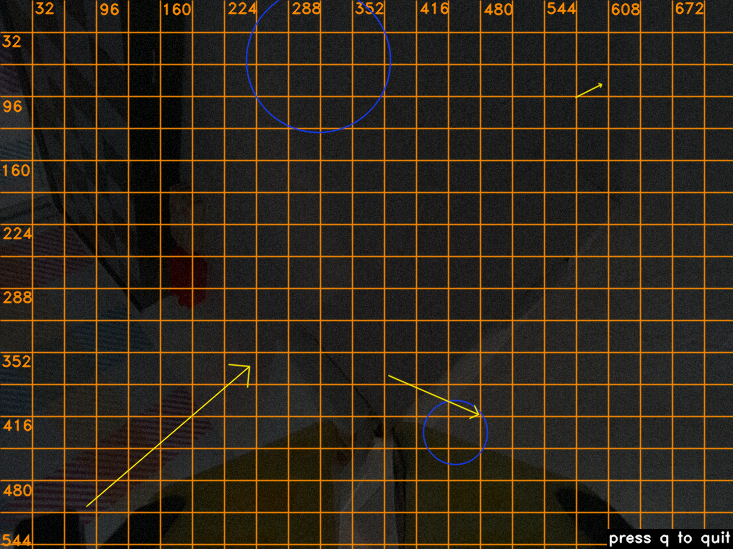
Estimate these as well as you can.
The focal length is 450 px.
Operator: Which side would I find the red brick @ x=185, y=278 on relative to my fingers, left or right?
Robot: Left.
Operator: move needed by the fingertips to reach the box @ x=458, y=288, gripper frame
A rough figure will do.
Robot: Right: 0.02 m, up: 0.02 m and forward: 0.03 m.
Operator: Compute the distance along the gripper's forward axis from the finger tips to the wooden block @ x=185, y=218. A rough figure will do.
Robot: About 0.29 m.
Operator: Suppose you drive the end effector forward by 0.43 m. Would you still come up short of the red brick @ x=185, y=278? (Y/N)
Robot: N.
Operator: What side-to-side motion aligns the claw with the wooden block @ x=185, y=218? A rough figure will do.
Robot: Left: 0.15 m.
